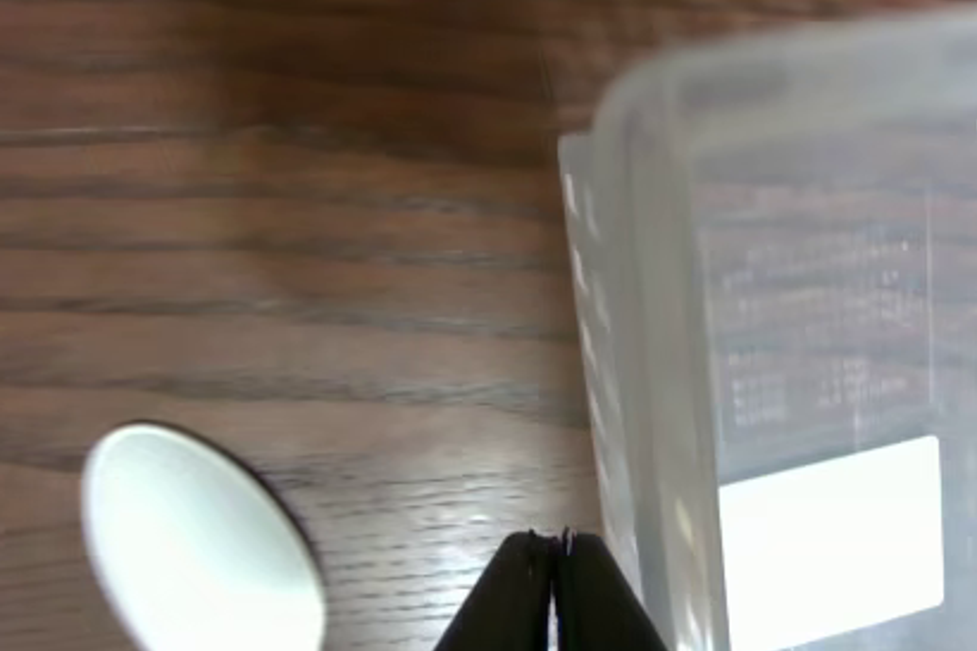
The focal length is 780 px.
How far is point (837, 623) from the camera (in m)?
0.185
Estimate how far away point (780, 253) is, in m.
0.159
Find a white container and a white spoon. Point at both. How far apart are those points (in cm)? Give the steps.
White container: pixel (937, 218), depth ≈ 16.3 cm
White spoon: pixel (196, 547), depth ≈ 15.4 cm
Difference across the image ≈ 16.7 cm
Depth difference = 16.3 - 15.4 = 0.9 cm
Total distance = √(difference across the image² + depth difference²) = √(16.7² + 0.9²) = 16.7 cm
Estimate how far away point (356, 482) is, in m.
0.157
